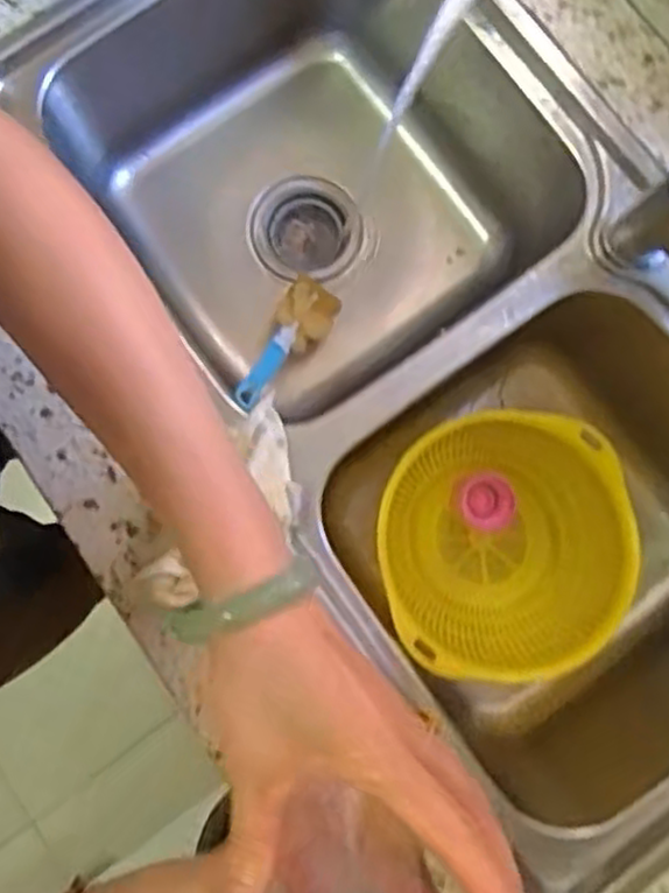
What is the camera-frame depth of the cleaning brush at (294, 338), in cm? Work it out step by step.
Edge pixels: (316, 281), (250, 412)
Physical size across the line of sight ~ 13.4 cm
Size in pixels = sqrt((316 - 250)**2 + (412 - 281)**2) = 147 px
Focal length ~ 820 px
Depth = focal length * physical size / size in pixels = 820 * 13.4 / 147 = 74.7 cm
